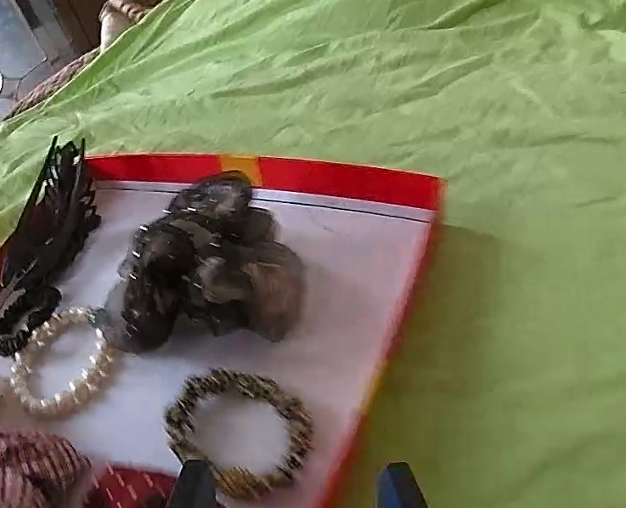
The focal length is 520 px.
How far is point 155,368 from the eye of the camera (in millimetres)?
234

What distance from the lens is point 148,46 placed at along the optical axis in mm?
569

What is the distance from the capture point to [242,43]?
1.623 feet

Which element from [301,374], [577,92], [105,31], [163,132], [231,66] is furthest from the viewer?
[105,31]

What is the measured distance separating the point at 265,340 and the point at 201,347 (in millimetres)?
31

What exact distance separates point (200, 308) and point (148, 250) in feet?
0.111

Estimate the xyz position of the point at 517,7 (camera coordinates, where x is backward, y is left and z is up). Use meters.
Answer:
(-0.444, -0.198, 0.248)

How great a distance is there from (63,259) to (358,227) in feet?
0.604

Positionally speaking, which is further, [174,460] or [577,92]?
[577,92]

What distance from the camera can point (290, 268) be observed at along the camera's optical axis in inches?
9.12

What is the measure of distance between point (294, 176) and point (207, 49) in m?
0.290

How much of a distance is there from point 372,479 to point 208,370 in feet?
0.291

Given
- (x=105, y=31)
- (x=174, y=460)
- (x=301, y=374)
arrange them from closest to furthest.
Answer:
(x=174, y=460), (x=301, y=374), (x=105, y=31)

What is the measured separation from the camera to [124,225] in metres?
0.330

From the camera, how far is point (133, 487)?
16.1 centimetres

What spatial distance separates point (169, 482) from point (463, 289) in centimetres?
15.7

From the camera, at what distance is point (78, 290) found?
293mm

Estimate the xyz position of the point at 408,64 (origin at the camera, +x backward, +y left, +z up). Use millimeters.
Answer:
(-409, -79, 159)

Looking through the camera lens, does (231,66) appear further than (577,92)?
Yes

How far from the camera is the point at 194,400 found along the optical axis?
20.8 centimetres

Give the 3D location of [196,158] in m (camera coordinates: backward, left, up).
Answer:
(-0.320, 0.072, 0.061)

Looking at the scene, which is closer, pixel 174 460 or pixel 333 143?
pixel 174 460

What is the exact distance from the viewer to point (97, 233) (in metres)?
0.332
